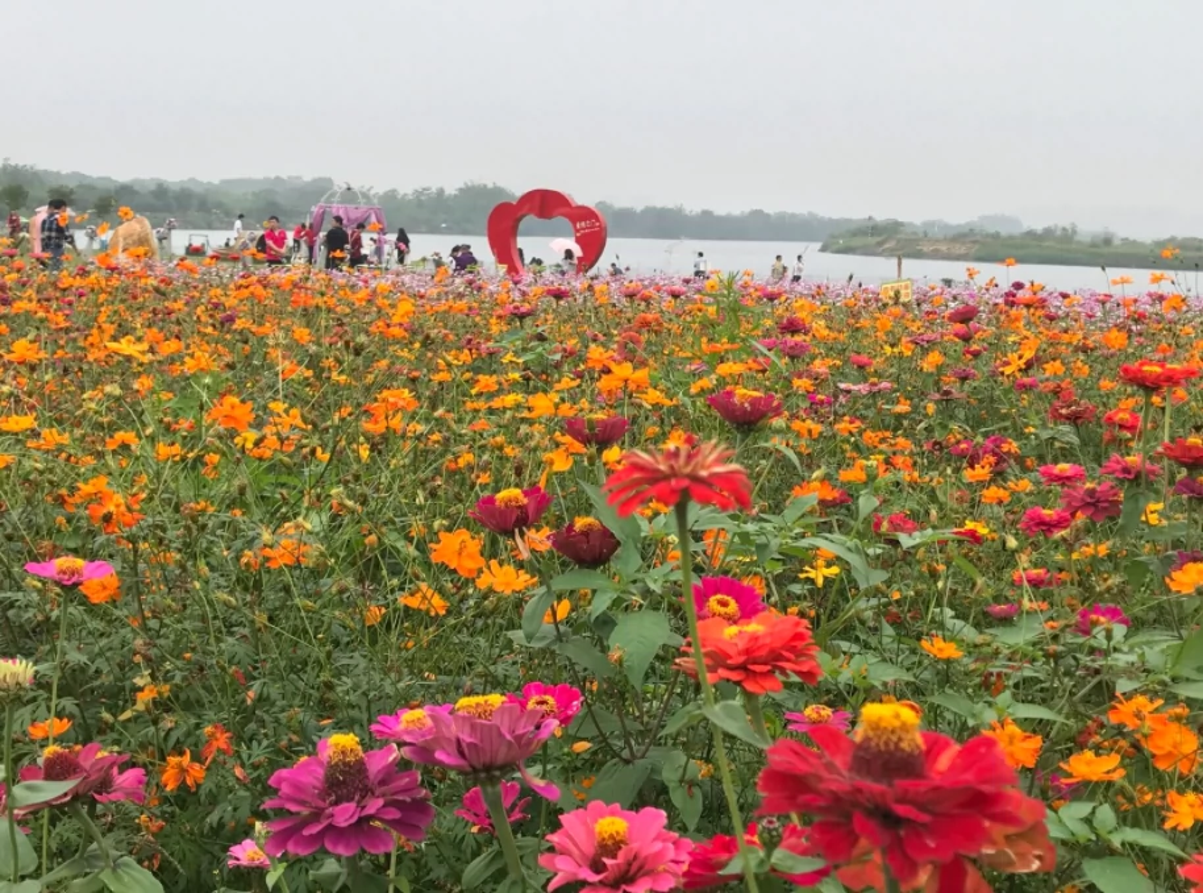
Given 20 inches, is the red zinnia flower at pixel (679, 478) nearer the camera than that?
No.
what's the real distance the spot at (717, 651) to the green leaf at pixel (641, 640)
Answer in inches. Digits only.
7.2
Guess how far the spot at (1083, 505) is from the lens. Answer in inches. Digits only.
50.2
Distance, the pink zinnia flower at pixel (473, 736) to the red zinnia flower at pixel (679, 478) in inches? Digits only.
7.2
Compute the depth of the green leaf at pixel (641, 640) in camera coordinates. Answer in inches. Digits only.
35.5
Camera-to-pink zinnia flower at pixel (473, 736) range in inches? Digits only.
28.8
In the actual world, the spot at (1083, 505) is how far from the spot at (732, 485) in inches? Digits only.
28.7
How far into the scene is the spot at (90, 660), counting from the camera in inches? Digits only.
50.7
